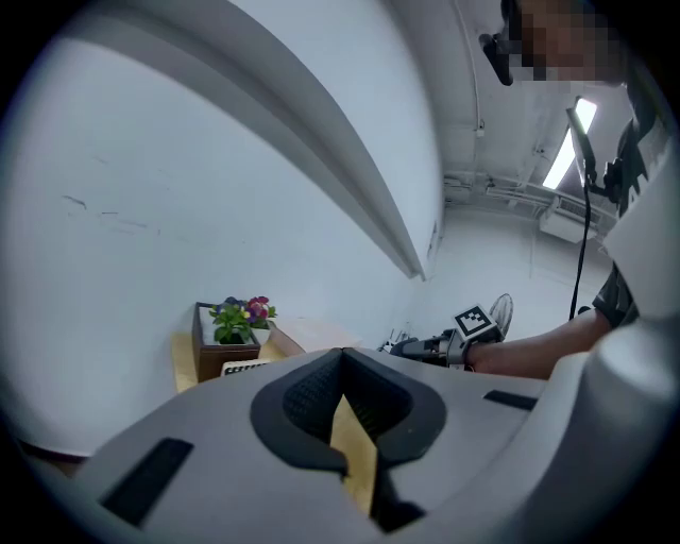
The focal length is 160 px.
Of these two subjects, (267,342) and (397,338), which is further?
(397,338)

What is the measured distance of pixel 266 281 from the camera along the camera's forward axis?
50.3 centimetres

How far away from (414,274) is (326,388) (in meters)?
2.364

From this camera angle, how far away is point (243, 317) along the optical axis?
0.310 metres

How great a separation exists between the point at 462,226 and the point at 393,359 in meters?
3.332

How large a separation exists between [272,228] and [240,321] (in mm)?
295

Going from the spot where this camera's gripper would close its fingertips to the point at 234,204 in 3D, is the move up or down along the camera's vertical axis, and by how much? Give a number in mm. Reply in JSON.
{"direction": "up", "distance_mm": 232}

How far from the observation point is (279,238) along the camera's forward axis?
1.649 ft

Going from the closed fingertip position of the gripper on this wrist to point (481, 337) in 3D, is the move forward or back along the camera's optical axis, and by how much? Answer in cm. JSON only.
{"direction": "forward", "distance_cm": 10.1}

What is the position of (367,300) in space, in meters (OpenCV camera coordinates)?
(0.188, 0.213, 1.176)

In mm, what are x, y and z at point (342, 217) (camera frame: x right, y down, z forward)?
(3, -253, 721)

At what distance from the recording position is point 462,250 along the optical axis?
240.0 cm

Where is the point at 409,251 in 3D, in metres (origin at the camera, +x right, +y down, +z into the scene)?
(0.634, -0.192, 1.431)

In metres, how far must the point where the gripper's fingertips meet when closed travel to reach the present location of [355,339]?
0.567

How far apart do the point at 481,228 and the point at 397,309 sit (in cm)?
219.1

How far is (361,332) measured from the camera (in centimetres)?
127.4

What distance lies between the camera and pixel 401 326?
7.838ft

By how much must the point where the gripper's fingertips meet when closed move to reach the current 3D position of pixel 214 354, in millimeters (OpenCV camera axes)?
(-239, 97, 116)

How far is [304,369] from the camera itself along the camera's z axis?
7.9cm

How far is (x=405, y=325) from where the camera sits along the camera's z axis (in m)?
2.475

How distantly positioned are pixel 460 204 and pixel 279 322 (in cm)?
341.9

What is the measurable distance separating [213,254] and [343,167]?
1.918 feet

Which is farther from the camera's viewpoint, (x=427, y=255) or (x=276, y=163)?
(x=427, y=255)

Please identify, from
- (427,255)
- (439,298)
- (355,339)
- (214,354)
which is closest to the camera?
(214,354)

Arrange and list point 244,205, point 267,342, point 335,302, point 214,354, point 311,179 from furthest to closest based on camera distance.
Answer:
point 335,302, point 311,179, point 267,342, point 244,205, point 214,354

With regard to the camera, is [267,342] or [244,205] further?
[267,342]

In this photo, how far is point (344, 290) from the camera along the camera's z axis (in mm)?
899
